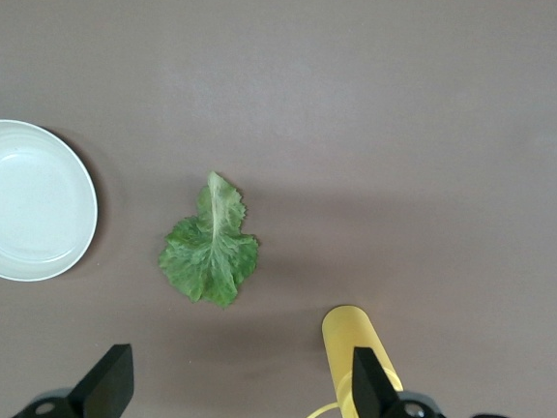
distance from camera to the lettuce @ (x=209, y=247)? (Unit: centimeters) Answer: ~46.3 cm
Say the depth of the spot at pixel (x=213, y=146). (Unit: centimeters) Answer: ~46.0 cm
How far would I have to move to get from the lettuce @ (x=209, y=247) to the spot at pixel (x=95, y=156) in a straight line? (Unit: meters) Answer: ~0.182 m
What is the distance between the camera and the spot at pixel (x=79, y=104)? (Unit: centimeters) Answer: ~45.1 cm
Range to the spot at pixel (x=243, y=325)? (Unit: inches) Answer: ~19.7 in
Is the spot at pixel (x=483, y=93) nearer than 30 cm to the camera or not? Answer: no
